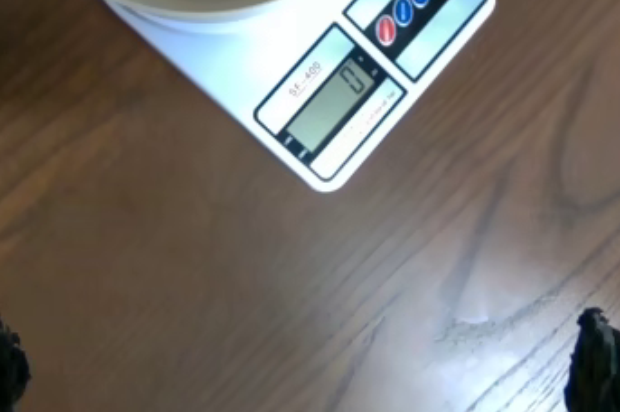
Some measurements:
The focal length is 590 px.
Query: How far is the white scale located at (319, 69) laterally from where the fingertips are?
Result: right 11 millimetres
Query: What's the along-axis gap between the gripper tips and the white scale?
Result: 229 millimetres
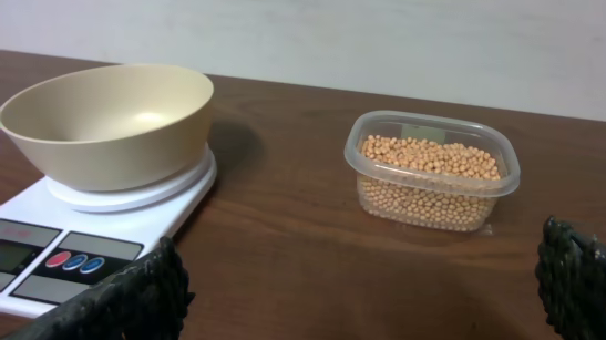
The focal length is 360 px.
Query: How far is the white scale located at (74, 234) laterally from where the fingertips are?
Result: left 225 millimetres
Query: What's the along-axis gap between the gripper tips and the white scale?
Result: 156 millimetres
